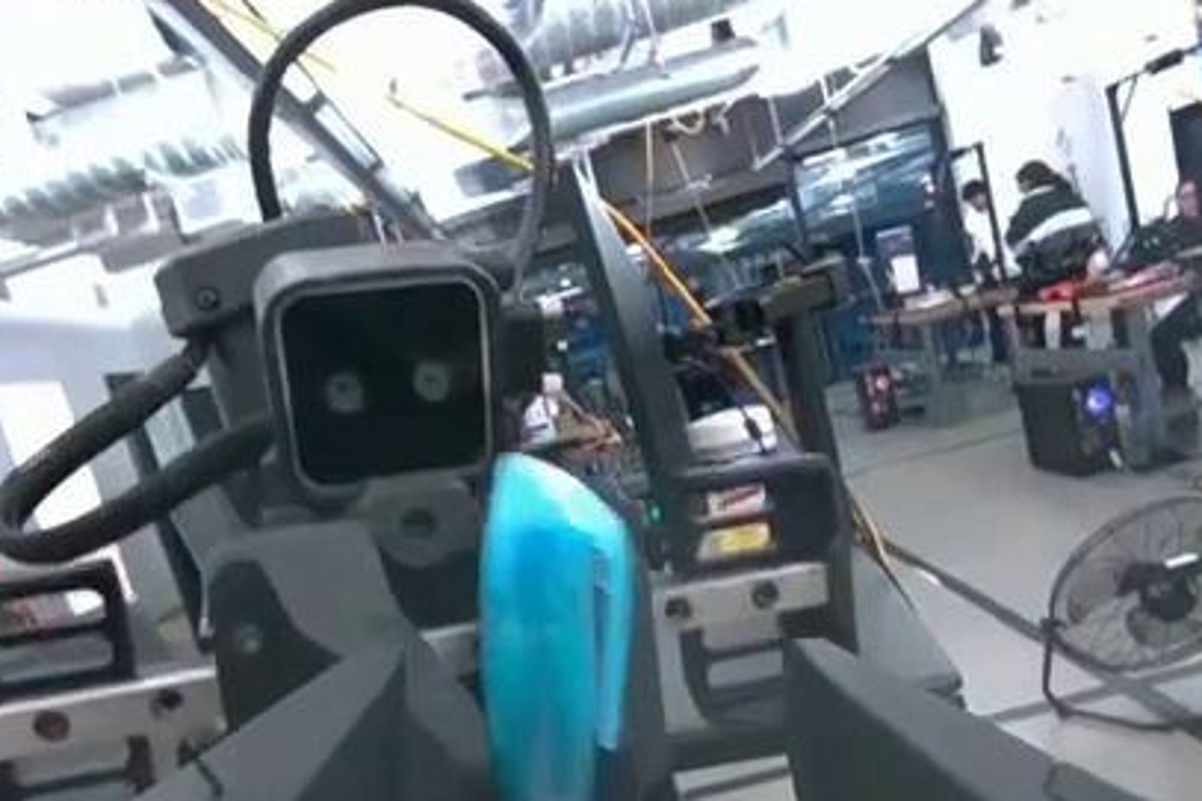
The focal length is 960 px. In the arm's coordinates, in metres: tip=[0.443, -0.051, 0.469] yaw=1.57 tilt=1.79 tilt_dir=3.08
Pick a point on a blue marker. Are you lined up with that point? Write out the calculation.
Blue marker: pixel (559, 554)
Spot straight below the gripper: (621, 740)
Error right in the image ≈ -0.002 m
Error up in the image ≈ -0.013 m (measured parallel to the ground, though from here the point appears above the landing spot)
Image right, in the arm's axes = (cos(yaw), sin(yaw)) = (cos(1.57), sin(1.57)) = (0.001, 1.000)
Image up, in the arm's axes = (-sin(yaw), cos(yaw)) = (-1.000, 0.001)
Move = error right · image right + error up · image up = -0.002 · (0.001, 1.000) + (-0.013) · (-1.000, 0.001) = (0.013, -0.002) m
Goal = tip + move = (0.443, -0.051) + (0.013, -0.002) = (0.456, -0.053) m
Length of the move = √(0.013² + (-0.002)²) = 0.013 m
Lined up (within 0.02 m)? 0.013 < 0.02, so yes
